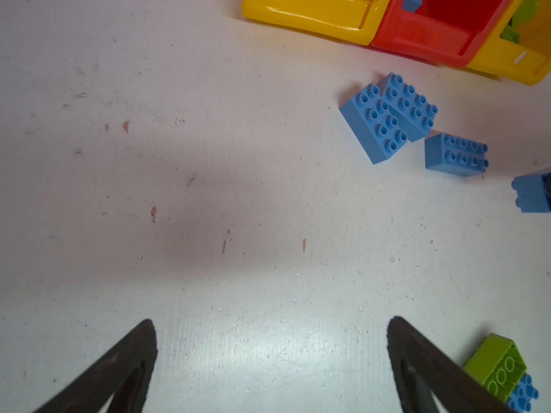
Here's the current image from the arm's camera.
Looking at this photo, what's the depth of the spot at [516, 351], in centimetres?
Close to 24.0 cm.

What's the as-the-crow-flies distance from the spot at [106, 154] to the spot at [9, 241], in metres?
Best guess: 0.075 m.

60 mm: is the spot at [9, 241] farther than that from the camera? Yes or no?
yes

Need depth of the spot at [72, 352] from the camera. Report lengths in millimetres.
144 mm, roughly.

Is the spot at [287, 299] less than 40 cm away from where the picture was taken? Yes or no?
yes

